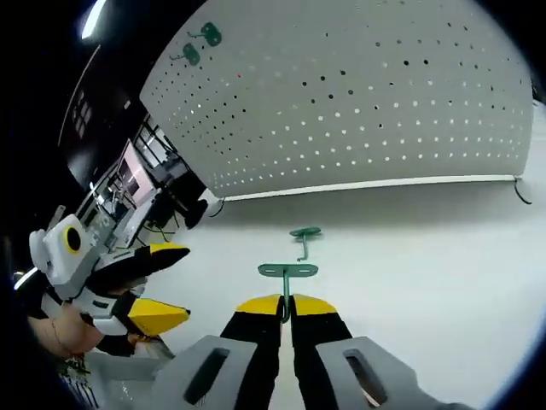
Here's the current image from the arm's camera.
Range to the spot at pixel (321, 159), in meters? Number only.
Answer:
0.267
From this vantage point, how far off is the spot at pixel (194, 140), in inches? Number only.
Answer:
13.0
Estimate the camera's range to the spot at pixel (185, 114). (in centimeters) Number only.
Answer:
27.6
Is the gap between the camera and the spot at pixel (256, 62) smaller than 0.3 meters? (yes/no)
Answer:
yes
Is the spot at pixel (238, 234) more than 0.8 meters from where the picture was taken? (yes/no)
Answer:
no
